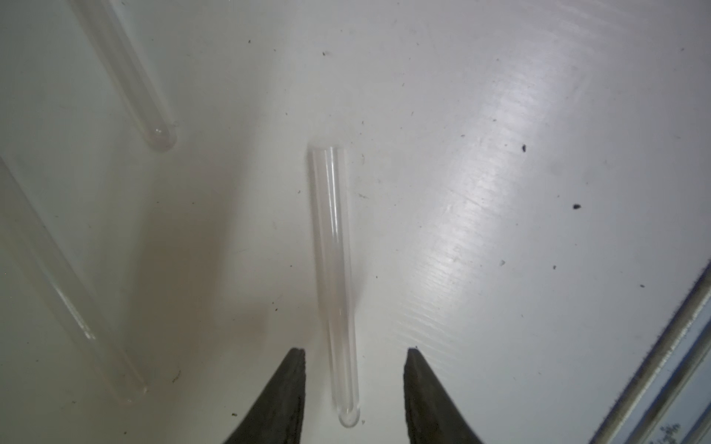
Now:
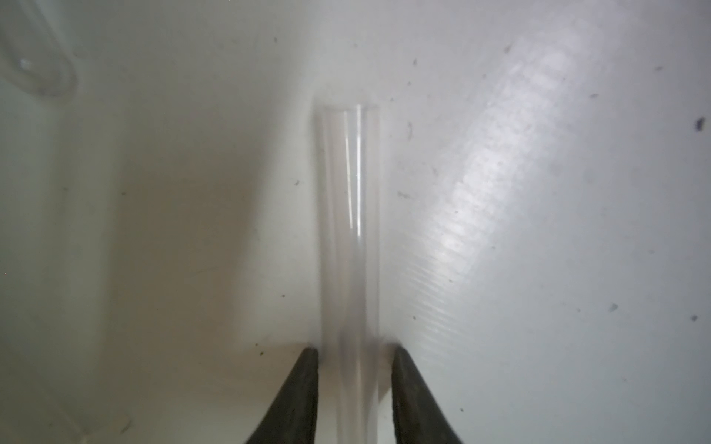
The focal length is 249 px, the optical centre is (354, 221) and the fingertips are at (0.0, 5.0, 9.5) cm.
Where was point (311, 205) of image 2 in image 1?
[307, 205]
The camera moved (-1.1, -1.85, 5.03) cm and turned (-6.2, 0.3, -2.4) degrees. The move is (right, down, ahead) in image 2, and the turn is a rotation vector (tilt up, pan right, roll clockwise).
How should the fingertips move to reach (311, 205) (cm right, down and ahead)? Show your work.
Same point in image 1: (307, 205)
Lens distortion: small
Corrected for the turn = (307, 205) rotated by (6.2, -0.3, 2.4) degrees = (306, 176)
Shift in y = 176 - 205 = -29 px
Pixels from centre = 176 - 221 = -45 px
Depth = (focal length × move down - pixels from centre × move ahead) / shift = (249 × (-1.85) - (-45) × 5.03) / (-29) = (-460.65 - (-226.35)) / (-29) = -234.3 / (-29) = 8.1 cm
Right of the camera = (x - centre x) × depth / focal length = (311 - 354) × 8.1 / 249 = -1.4 cm
Down from the camera = (y - centre y) × depth / focal length = (205 - 221) × 8.1 / 249 = -0.5 cm
Offset = (right, down, depth) - fingertips = (-1.4, -0.5, 8.1) - (0.0, 5.0, 9.5) = (-1.4, -5.5, -1.4) cm
Between the fingers? no
